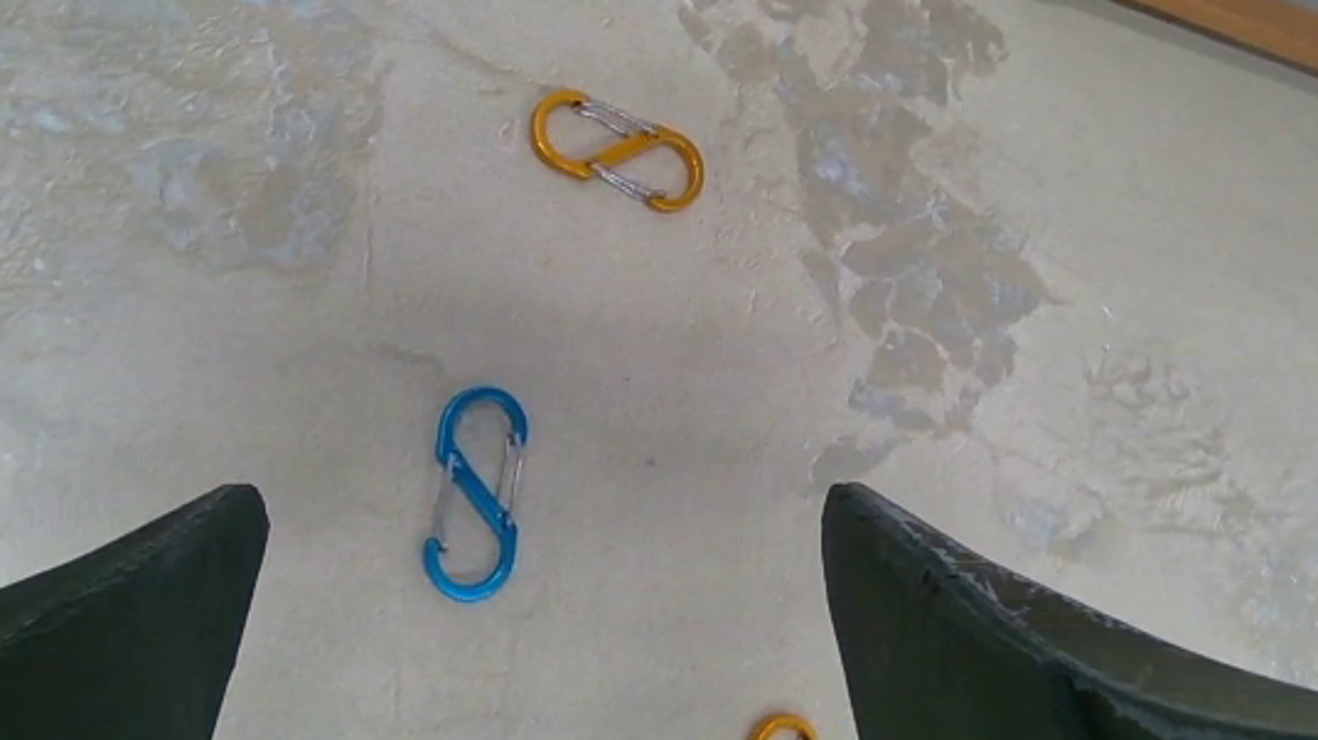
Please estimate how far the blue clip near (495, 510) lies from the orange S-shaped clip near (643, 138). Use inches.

4.2 in.

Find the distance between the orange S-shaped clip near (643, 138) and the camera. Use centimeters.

26.1 cm.

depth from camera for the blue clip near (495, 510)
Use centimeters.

23.6 cm.

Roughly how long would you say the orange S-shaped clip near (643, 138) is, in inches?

2.0 in.

